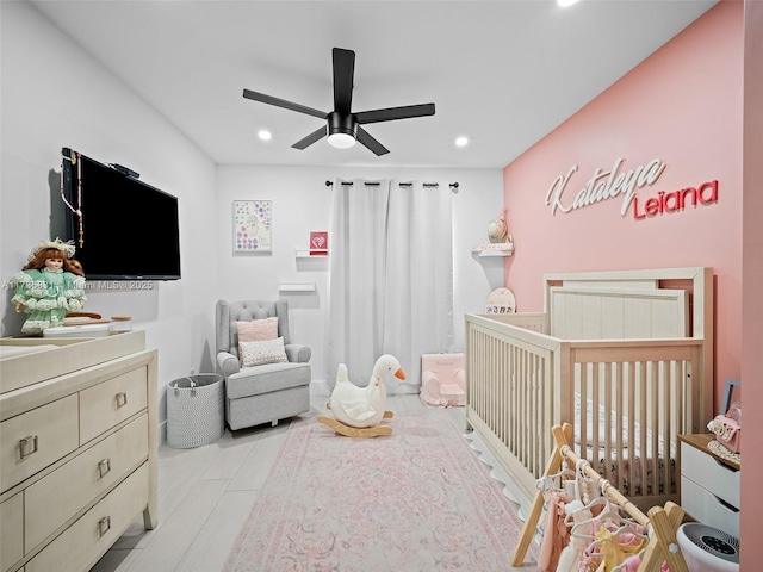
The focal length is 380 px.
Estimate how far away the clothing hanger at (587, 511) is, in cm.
126.7
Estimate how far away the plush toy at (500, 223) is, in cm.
398.7
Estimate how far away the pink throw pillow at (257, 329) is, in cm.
339.5
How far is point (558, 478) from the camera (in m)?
1.473
